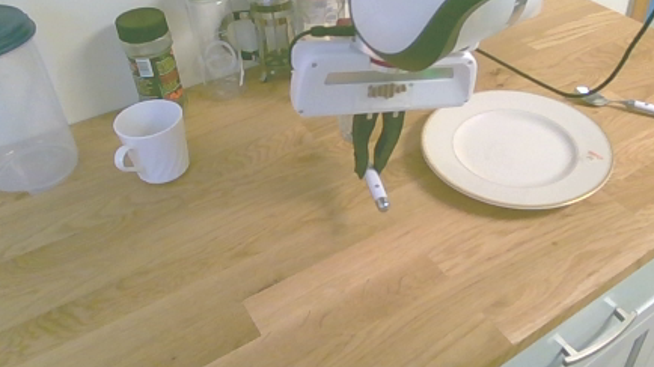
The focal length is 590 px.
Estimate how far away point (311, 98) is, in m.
0.601
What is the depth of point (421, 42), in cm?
41.7
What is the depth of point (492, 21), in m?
0.459
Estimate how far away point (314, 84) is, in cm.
59.3
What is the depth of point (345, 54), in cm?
58.3
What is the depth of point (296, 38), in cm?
57.4
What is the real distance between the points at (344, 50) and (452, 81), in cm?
12.9
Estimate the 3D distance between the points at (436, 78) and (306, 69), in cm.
14.2
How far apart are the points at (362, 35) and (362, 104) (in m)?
0.185
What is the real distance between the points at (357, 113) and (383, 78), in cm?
5.0
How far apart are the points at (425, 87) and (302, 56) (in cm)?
13.9
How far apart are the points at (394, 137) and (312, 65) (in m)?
0.143
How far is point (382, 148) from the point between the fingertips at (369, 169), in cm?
4.2
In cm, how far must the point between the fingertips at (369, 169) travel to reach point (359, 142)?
5.6
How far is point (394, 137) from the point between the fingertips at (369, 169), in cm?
5.8
